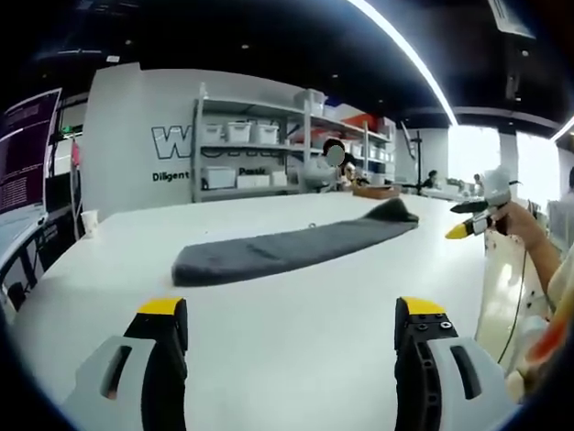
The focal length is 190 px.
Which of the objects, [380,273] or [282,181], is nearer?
[380,273]

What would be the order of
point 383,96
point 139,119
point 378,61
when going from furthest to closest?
point 383,96
point 378,61
point 139,119

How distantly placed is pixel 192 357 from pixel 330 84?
397.9 cm

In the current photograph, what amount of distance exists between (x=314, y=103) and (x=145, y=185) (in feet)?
9.008

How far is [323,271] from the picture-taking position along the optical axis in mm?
320

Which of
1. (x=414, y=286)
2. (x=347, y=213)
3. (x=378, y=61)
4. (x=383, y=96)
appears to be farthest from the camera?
(x=383, y=96)

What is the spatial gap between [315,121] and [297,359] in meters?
3.306

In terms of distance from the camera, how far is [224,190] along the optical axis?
2.258 m

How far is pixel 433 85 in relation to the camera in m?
1.933

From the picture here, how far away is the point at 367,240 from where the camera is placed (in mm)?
434

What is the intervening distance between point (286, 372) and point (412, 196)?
182.6 centimetres

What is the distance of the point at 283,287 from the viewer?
274 mm

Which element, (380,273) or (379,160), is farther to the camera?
(379,160)

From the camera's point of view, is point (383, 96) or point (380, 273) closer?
point (380, 273)

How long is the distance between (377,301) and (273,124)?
3.219 meters

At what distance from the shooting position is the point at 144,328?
71mm

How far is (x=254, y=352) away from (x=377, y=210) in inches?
23.49

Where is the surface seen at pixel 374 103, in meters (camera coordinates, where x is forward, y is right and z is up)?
(3.686, 2.053, 2.646)

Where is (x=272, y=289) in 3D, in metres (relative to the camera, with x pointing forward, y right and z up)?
(0.268, -0.021, -0.107)

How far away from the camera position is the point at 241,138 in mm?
2120

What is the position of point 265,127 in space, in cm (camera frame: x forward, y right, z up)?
(225.3, -27.2, 109.4)

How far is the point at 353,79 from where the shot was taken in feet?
8.967

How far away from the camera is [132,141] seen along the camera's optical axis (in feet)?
5.961
